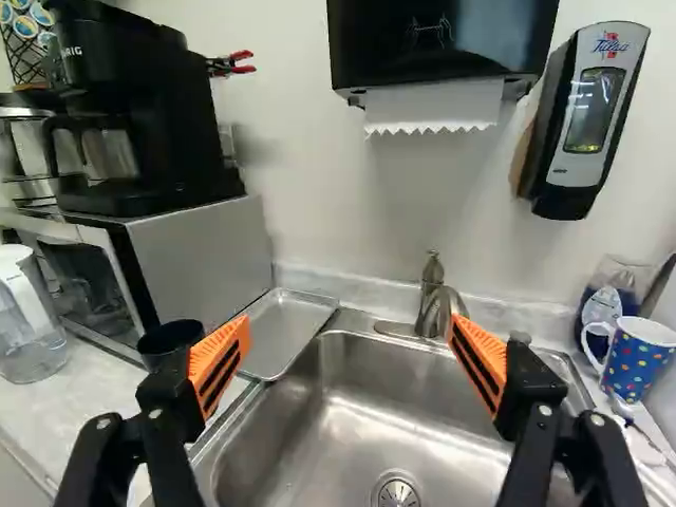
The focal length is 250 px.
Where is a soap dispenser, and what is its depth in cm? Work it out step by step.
Location: (590, 116)
Edges: (538, 103), (622, 131)
Size in pixels = sqrt((622 - 538)**2 + (131 - 103)**2) = 89 px
Physical size ~ 14.2 cm
Distance = focal length * physical size / size in pixels = 250 * 14.2 / 89 = 39.9 cm
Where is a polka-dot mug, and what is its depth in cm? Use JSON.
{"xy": [634, 353], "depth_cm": 42.5}
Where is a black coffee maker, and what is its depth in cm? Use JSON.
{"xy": [138, 116], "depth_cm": 48.0}
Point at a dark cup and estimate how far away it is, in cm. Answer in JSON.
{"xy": [168, 340], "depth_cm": 42.2}
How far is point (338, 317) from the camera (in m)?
0.721
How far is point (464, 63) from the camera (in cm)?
33.3
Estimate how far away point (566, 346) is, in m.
0.588
